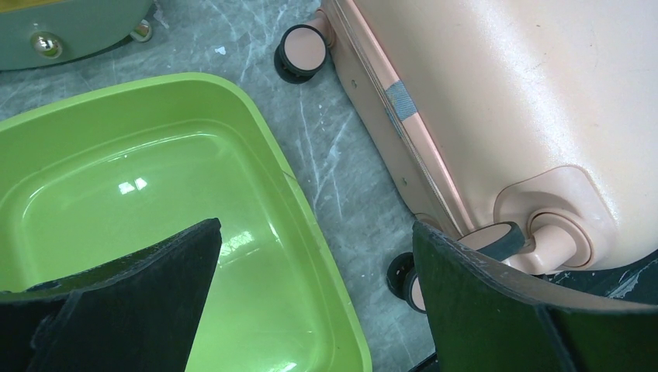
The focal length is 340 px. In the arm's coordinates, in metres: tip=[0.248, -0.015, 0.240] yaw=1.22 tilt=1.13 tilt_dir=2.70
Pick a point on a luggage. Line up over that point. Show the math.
Luggage: pixel (501, 89)
Spot straight below the gripper: (281, 251)
Offset right in the picture ≈ 0.129 m
Offset up in the picture ≈ 0.099 m
Picture right, in the arm's axes = (cos(yaw), sin(yaw)) = (cos(1.22), sin(1.22)) = (0.344, 0.939)
Picture up, in the arm's axes = (-sin(yaw), cos(yaw)) = (-0.939, 0.344)
Move = offset right · picture right + offset up · picture up = 0.129 · (0.344, 0.939) + 0.099 · (-0.939, 0.344) = (-0.049, 0.155) m
New position = tip + move = (0.248, -0.015) + (-0.049, 0.155) = (0.199, 0.140) m
Length of the move = √((-0.049)² + 0.155²) = 0.163 m
Lined up already (within 0.02 m)? 0.163 ≥ 0.02, so no
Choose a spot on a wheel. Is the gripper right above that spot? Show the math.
Wheel: pixel (303, 52)
Spot straight below the gripper: (281, 251)
Offset right in the picture ≈ 0.011 m
Offset up in the picture ≈ 0.214 m
Picture right, in the arm's axes = (cos(yaw), sin(yaw)) = (cos(1.22), sin(1.22)) = (0.344, 0.939)
Picture up, in the arm's axes = (-sin(yaw), cos(yaw)) = (-0.939, 0.344)
Move = offset right · picture right + offset up · picture up = 0.011 · (0.344, 0.939) + 0.214 · (-0.939, 0.344) = (-0.197, 0.084) m
New position = tip + move = (0.248, -0.015) + (-0.197, 0.084) = (0.051, 0.069) m
Length of the move = √((-0.197)² + 0.084²) = 0.214 m
Lined up (within 0.02 m)? 0.214 ≥ 0.02, so no
